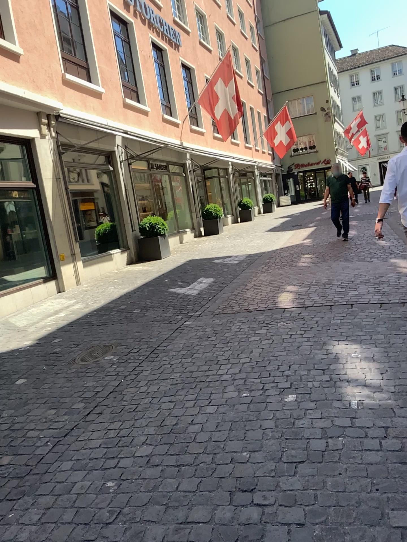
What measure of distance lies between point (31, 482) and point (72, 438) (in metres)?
0.42

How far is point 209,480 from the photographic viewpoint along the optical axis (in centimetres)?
212

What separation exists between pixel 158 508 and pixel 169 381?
58.1 inches

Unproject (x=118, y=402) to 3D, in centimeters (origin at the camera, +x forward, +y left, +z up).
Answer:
(322, 61, -94)

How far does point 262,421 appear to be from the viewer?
2.59 metres

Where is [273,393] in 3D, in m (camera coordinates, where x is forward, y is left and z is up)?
(2.92, -0.45, -0.80)

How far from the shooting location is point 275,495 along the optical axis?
194 centimetres

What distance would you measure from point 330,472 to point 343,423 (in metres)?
0.44

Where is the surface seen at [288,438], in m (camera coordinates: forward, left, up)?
(2.37, -0.44, -0.88)

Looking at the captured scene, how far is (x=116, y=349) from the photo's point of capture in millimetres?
4465

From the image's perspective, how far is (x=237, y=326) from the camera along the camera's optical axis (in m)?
4.63

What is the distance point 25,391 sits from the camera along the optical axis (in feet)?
12.1

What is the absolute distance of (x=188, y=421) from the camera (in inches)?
108

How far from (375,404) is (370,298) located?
2484mm

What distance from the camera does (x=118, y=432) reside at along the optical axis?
277 cm

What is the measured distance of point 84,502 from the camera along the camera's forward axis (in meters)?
2.14
